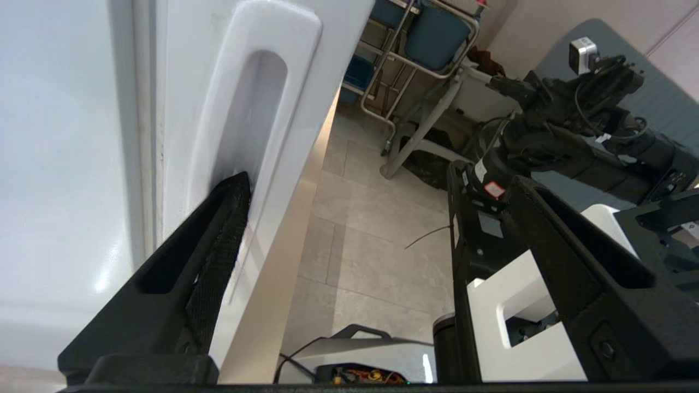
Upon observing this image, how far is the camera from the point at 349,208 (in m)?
1.897

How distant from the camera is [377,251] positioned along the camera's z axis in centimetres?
175.2

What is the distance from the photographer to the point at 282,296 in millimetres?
370

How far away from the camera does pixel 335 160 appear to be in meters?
2.031

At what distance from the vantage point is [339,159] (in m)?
2.044

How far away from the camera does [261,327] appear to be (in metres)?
0.340

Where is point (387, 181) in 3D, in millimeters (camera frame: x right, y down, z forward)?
(225, -112, 2131)

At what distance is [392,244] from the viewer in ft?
5.942

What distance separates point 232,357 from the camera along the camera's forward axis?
1.024 feet

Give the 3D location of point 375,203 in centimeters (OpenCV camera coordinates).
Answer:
(14.3, 1.7, 199.7)

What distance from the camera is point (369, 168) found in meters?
2.114
